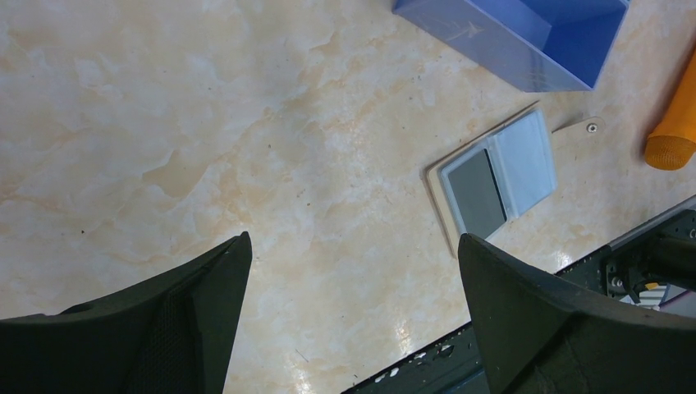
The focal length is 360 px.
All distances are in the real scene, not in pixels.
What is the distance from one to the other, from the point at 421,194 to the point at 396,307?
4.48 inches

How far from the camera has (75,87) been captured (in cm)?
21.8

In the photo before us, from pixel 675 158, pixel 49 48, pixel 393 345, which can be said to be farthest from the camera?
pixel 675 158

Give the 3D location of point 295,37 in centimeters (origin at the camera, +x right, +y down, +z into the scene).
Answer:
(-4.3, -11.9, 26.3)

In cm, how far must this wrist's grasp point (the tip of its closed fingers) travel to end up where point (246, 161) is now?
14.9

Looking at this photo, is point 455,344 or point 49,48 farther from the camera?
point 455,344

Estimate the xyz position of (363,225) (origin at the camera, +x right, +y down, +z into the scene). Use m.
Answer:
(0.008, 0.025, 0.315)

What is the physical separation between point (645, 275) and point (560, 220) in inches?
7.34

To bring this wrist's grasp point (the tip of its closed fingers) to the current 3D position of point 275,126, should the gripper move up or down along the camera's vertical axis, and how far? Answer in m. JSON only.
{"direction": "up", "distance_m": 0.073}

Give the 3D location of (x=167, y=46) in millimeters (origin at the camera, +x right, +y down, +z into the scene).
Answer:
(-124, -100, 233)

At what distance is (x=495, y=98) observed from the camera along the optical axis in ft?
1.14

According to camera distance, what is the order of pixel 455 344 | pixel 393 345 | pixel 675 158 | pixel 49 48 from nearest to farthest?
1. pixel 49 48
2. pixel 393 345
3. pixel 455 344
4. pixel 675 158

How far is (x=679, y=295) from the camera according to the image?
0.53m

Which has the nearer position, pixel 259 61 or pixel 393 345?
pixel 259 61

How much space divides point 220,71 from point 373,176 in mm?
145

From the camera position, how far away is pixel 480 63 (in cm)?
32.6

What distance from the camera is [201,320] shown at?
0.10m

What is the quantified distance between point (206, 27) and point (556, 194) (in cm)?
38.9

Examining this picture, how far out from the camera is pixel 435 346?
1.235 ft

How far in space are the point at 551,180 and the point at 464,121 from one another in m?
0.13

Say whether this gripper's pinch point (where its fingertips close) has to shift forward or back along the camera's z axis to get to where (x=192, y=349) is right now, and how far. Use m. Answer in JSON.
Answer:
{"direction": "back", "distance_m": 0.054}

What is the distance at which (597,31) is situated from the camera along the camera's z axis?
0.30m

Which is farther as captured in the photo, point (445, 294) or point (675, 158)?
point (675, 158)

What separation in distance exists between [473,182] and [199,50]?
25.9 cm

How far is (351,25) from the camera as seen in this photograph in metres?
0.28

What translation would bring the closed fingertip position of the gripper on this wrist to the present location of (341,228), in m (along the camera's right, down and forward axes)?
(-0.011, 0.008, 0.158)

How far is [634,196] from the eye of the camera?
46.6 cm
